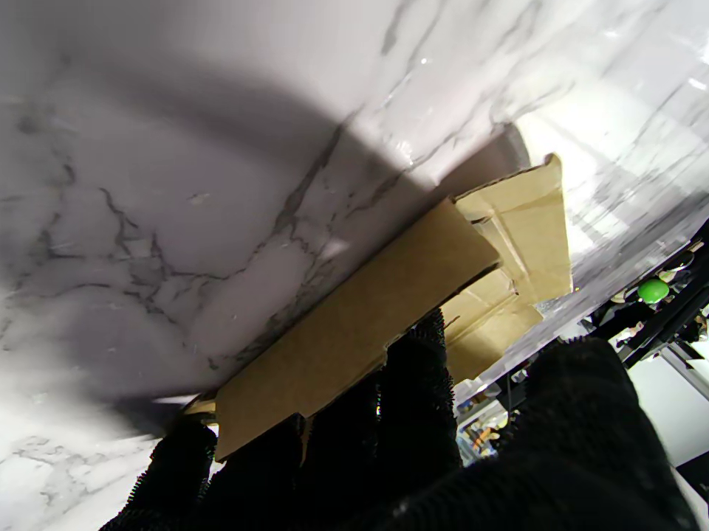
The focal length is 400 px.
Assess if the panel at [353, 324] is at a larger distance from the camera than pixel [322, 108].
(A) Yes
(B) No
A
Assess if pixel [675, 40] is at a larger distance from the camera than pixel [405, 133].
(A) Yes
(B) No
A
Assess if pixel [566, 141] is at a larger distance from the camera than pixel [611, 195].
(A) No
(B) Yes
A
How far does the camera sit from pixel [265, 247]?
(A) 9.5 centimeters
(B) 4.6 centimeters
A
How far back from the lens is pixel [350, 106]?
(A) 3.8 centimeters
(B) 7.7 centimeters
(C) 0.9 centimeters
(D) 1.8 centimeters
B
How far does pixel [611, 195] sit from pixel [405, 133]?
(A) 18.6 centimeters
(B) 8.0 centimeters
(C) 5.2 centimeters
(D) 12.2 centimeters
A
